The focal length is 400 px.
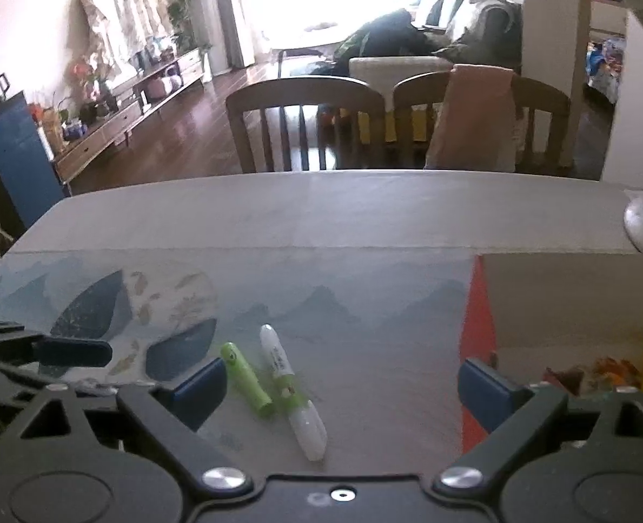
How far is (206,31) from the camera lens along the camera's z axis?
384.9 cm

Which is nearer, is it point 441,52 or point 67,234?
point 67,234

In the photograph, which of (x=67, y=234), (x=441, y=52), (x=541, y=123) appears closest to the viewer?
(x=67, y=234)

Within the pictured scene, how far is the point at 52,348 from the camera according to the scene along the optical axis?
0.606 ft

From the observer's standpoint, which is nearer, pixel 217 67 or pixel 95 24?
pixel 95 24

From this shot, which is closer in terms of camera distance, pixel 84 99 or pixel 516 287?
pixel 516 287

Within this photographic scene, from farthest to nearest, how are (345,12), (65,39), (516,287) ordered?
(345,12) > (65,39) > (516,287)

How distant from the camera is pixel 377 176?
561mm

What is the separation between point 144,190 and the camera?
0.648 metres

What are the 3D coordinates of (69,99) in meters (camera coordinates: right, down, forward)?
(-1.967, -1.248, 2.498)

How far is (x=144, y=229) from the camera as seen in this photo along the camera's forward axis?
1.799ft

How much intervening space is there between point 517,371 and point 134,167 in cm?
305.4

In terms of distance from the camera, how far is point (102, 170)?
9.001ft

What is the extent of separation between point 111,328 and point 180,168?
2.456 meters

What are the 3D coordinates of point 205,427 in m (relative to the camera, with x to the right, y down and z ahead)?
(-0.097, 0.136, 0.302)

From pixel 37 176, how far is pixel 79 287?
2.139m

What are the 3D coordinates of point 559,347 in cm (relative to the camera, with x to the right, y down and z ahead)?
(20.7, 7.4, 30.1)

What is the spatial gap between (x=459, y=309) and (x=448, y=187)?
0.714 ft

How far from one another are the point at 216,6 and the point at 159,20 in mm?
809

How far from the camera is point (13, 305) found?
1.523 feet

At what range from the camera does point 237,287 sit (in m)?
0.427

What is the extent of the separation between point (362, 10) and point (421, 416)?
458.9 centimetres

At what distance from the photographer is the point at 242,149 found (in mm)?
1067
